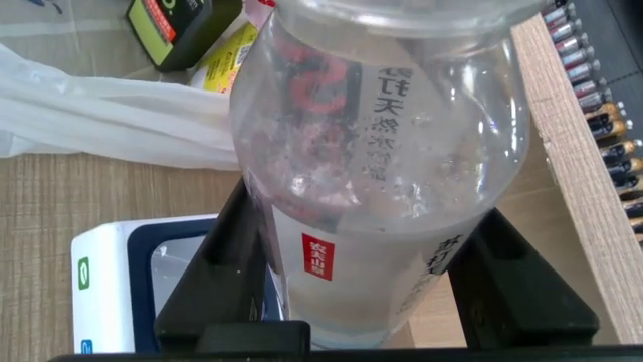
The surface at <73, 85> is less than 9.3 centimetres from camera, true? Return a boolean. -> False
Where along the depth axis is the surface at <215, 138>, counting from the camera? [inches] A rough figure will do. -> In this image, the depth of the surface at <215, 138> is roughly 10 inches.
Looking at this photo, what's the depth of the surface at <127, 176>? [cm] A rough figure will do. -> The z-distance from the camera to the surface at <127, 176> is 24 centimetres.
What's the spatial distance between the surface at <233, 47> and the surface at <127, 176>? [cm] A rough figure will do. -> The actual distance between the surface at <233, 47> and the surface at <127, 176> is close to 13 centimetres.
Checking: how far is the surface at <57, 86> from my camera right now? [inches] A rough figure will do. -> The estimated depth of the surface at <57, 86> from the camera is 8 inches.
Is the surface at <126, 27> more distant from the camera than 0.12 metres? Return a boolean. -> True
